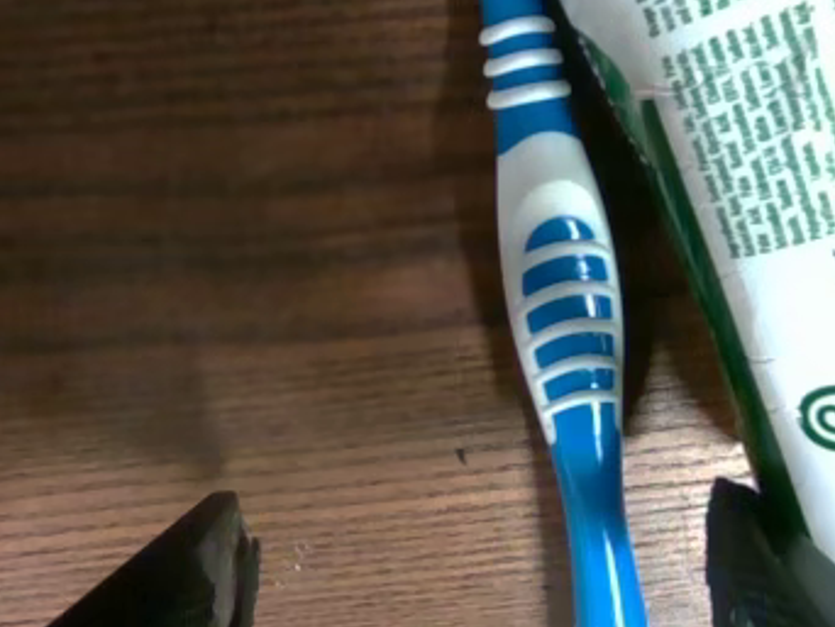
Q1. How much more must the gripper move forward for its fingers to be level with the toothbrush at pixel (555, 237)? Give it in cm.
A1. 0.9 cm

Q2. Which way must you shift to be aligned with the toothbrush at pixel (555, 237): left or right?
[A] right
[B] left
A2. [A] right

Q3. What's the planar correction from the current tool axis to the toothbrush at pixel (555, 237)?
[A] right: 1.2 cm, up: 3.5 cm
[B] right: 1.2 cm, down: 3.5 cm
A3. [A] right: 1.2 cm, up: 3.5 cm

